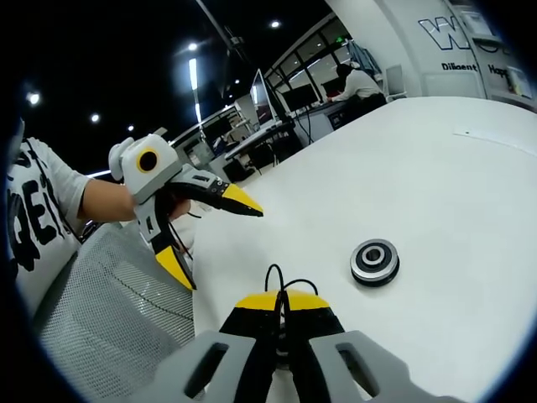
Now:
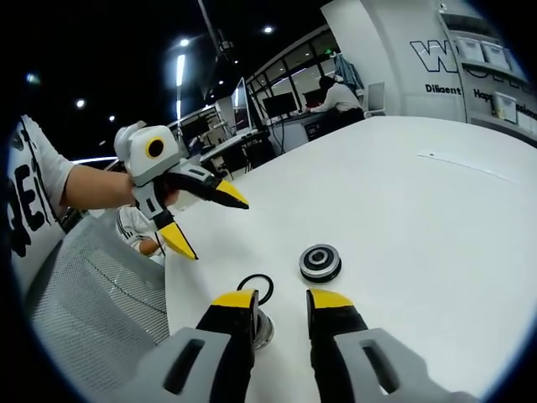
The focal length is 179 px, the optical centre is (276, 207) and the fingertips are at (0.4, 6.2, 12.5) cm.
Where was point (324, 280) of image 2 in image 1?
[379, 284]
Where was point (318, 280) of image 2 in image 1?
[373, 284]
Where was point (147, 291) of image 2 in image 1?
[173, 299]
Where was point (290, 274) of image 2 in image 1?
[339, 276]
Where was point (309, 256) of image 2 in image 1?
[362, 254]
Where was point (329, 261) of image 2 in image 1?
[386, 260]
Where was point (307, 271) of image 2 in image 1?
[360, 273]
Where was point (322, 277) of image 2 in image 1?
[378, 280]
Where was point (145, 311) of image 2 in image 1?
[173, 320]
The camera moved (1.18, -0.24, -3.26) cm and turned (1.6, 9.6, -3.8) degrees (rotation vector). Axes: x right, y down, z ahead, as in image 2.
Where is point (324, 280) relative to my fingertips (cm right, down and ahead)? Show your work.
Same point in image 1: (379, 284)
Lens distortion: too large to triangulate
Estimated depth ≈ 15.8 cm
Right of the camera ≈ 4.6 cm
Down from the camera ≈ 7.1 cm
From the fingertips = (right, down, depth) − fingertips = (4.6, 7.1, 15.8) − (0.4, 6.2, 12.5) = (4.2, 0.9, 3.3) cm
If I closed now, would that point be between the fingertips? no
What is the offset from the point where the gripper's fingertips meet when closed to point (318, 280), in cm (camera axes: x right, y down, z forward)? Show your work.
Same point in image 1: (373, 284)
Lens distortion: too large to triangulate
Estimated depth ≈ 15.9 cm
Right of the camera ≈ 4.0 cm
Down from the camera ≈ 7.1 cm
From the fingertips = (right, down, depth) − fingertips = (4.0, 7.1, 15.9) − (0.4, 6.2, 12.5) = (3.6, 0.9, 3.4) cm
If I closed now, would that point be between the fingertips? no
